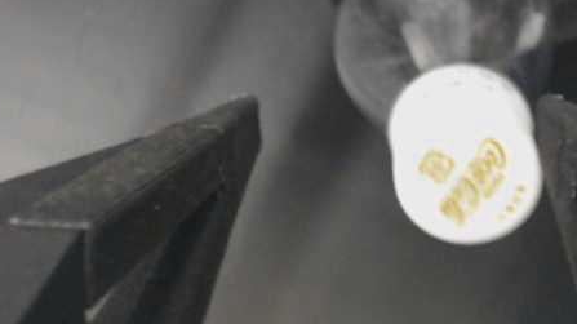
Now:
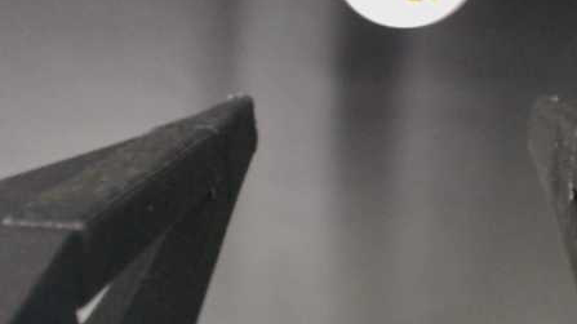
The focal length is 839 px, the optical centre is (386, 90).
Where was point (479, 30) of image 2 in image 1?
hidden
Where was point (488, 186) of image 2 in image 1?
[392, 294]
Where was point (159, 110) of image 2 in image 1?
[101, 110]
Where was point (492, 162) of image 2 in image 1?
[404, 273]
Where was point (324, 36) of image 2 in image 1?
[294, 102]
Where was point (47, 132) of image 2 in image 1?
out of view
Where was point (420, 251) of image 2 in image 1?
out of view
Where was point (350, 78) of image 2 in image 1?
[302, 149]
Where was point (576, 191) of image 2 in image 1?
on the gripper
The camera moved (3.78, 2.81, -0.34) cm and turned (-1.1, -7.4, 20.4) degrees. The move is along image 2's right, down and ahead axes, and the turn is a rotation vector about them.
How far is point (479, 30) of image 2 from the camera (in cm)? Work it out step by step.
In image 1: hidden, so can't triangulate
Depth ~ 37.8 cm
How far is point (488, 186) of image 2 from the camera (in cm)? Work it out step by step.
In image 1: (392, 294)
Lens distortion: small
Without the rotation = (392, 294) rotated by (1.1, 7.4, -20.4) degrees = (568, 246)
Shift in x = 568 - 488 = 80 px
Pixels from centre = 568 - 386 = 182 px
Depth = (focal length * move right - pixels from centre * move ahead) / shift = (839 * 3.78 - 182 * (-0.34)) / 80 = (3171.42 - (-61.88)) / 80 = 3233.3 / 80 = 40.4 cm
